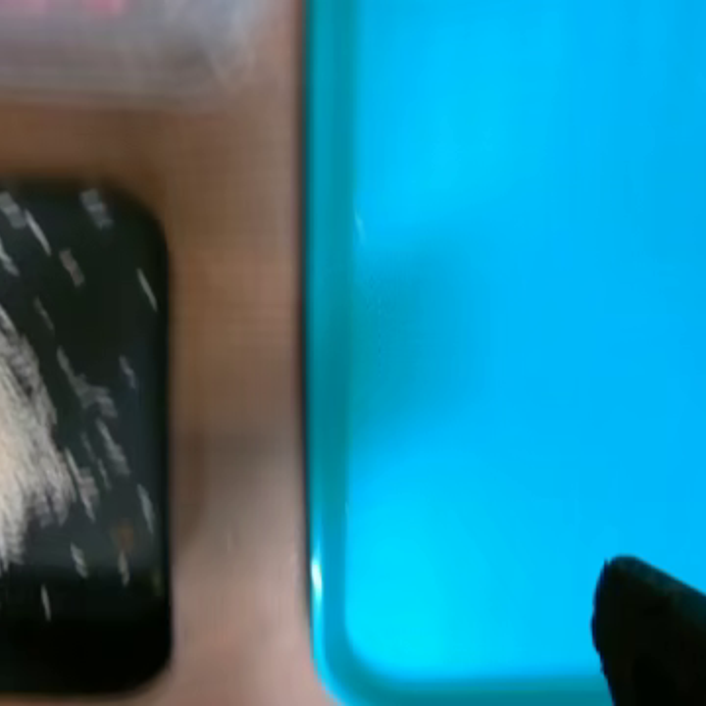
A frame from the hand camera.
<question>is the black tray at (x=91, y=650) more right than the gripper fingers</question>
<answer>no</answer>
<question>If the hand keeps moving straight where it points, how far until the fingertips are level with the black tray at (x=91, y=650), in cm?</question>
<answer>It's 10.5 cm.</answer>
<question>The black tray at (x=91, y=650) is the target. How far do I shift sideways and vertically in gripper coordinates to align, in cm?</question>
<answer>Move 8.0 cm left and 14.6 cm down.</answer>
